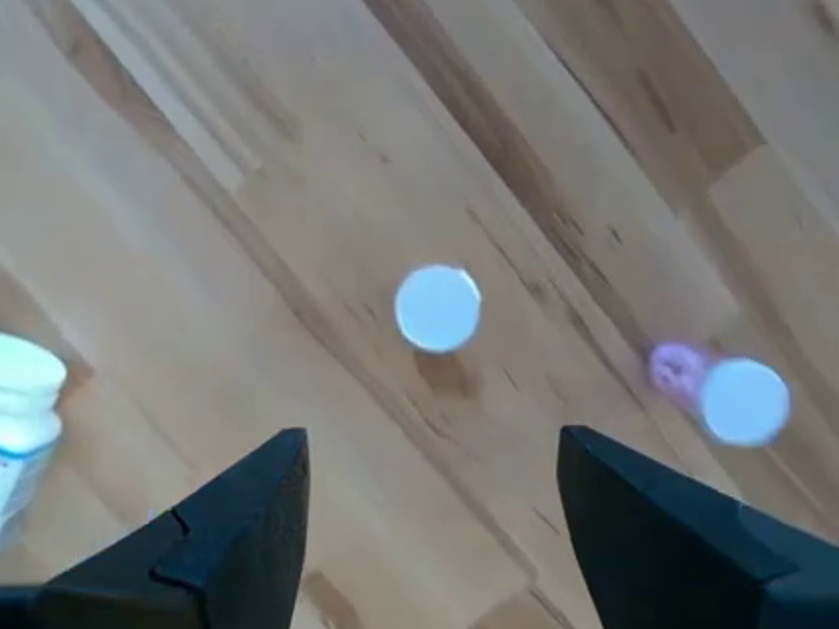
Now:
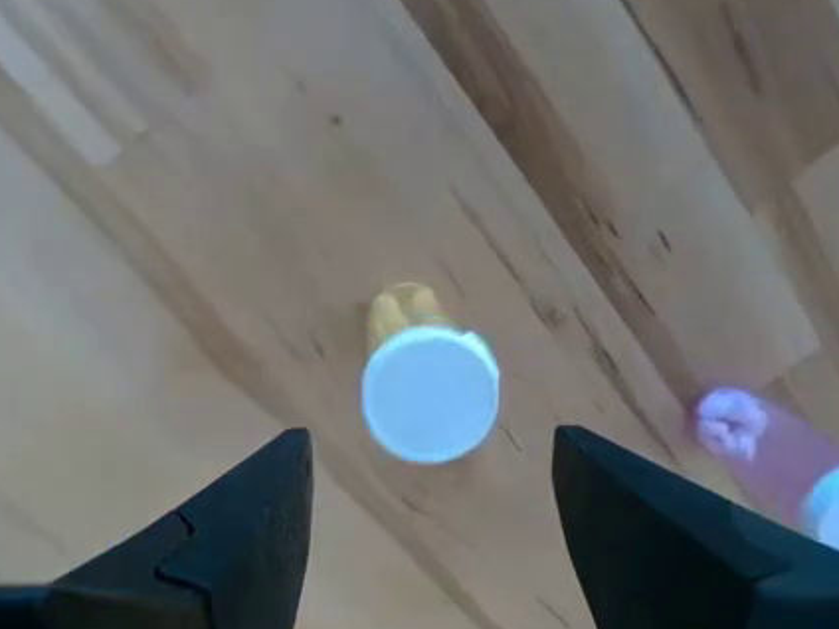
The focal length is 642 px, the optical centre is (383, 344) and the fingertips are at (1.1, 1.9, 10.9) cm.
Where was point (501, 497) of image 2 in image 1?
[506, 427]
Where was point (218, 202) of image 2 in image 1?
[307, 214]
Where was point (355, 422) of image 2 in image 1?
[396, 366]
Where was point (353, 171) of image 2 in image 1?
[396, 191]
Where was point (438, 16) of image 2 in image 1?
[448, 87]
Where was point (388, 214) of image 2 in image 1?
[420, 220]
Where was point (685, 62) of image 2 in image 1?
[619, 113]
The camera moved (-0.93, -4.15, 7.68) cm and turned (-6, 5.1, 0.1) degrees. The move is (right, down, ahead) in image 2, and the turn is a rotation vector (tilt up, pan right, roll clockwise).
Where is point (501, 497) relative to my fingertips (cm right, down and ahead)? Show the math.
Same point in image 1: (506, 427)
Lens distortion: small
Corrected for the turn = (506, 427) rotated by (6, -5.1, -0.1) degrees = (447, 358)
Parallax in y = 358 − 497 = -139 px
Pixels from centre = 358 − 344 = 14 px
Depth = (focal length × move down − pixels from centre × move ahead) ÷ parallax = (642 × (-4.15) − 14 × 7.68) ÷ (-139) = (-2664.3 − 107.52) ÷ (-139) = -2771.82 ÷ (-139) = 19.9 cm
Right of the camera = (x − centre x) × depth ÷ focal length = (501 − 383) × 19.9 ÷ 642 = 3.7 cm
Down from the camera = (y − centre y) × depth ÷ focal length = (497 − 344) × 19.9 ÷ 642 = 4.7 cm
Offset = (right, down, depth) − fingertips = (3.7, 4.7, 19.9) − (1.1, 1.9, 10.9) = (2.6, 2.8, 9.0) cm
Between the fingers? no
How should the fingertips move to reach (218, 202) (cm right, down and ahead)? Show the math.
Same point in image 1: (307, 214)
Lens distortion: small
Corrected for the turn = (307, 214) rotated by (6, -5.1, -0.1) degrees = (245, 140)
Parallax in y = 140 − 202 = -62 px
Pixels from centre = 140 − 344 = -204 px
Depth = (focal length × move down − pixels from centre × move ahead) ÷ parallax = (642 × (-4.15) − (-204) × 7.68) ÷ (-62) = (-2664.3 − (-1566.72)) ÷ (-62) = -1097.58 ÷ (-62) = 17.7 cm
Right of the camera = (x − centre x) × depth ÷ focal length = (218 − 383) × 17.7 ÷ 642 = -4.5 cm
Down from the camera = (y − centre y) × depth ÷ focal length = (202 − 344) × 17.7 ÷ 642 = -3.9 cm
Offset = (right, down, depth) − fingertips = (-4.5, -3.9, 17.7) − (1.1, 1.9, 10.9) = (-5.6, -5.8, 6.8) cm
Between the fingers? no
